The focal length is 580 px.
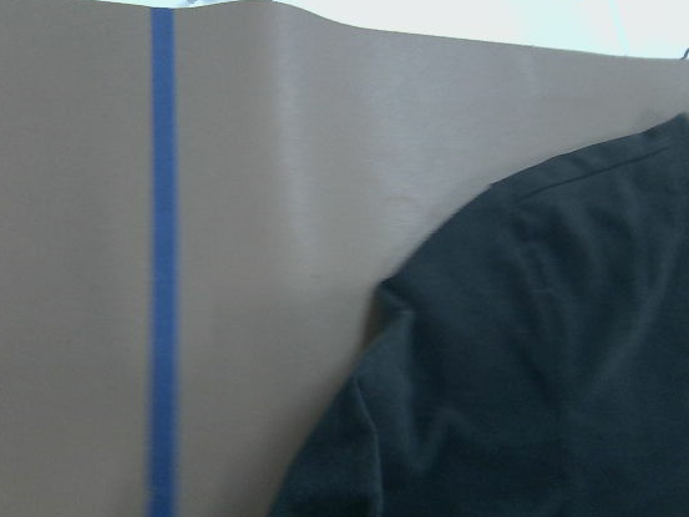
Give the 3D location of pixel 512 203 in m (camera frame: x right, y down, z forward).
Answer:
(0.083, -0.027, 0.288)

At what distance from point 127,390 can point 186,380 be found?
21 millimetres

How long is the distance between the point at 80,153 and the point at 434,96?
0.17m

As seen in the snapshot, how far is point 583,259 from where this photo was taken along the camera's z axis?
11.65 inches

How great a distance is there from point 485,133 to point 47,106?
0.681 feet

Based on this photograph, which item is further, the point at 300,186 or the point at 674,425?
the point at 674,425

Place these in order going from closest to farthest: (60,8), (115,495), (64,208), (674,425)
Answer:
(115,495)
(64,208)
(60,8)
(674,425)

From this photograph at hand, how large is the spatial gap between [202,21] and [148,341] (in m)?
0.15

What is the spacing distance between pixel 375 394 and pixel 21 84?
0.634 ft

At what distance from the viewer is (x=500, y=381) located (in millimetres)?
256

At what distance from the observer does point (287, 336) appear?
0.780ft

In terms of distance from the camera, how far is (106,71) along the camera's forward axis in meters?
0.25

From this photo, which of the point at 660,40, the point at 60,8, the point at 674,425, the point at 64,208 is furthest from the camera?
the point at 660,40

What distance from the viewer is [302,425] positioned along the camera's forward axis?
0.23 metres

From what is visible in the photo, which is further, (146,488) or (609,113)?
(609,113)

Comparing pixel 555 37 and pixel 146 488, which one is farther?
pixel 555 37

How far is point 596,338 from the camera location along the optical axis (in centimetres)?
28.2

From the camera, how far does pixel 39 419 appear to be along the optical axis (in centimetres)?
20.1

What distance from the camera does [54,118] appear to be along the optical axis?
0.23 m

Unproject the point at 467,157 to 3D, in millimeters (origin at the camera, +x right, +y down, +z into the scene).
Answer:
(63, -51, 295)

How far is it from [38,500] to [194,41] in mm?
199

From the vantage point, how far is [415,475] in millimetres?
232

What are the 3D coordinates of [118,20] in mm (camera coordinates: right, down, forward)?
(-102, -107, 257)
